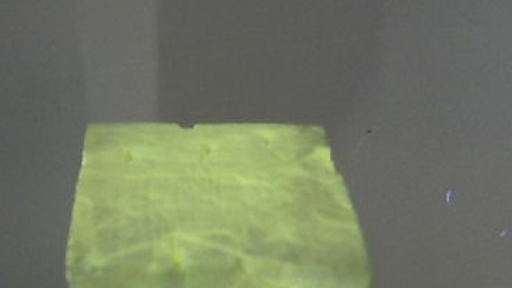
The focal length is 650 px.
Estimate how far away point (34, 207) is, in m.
0.242
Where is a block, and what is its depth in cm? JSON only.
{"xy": [214, 260], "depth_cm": 12.3}
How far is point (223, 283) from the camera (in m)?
0.123
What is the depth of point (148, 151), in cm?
16.0
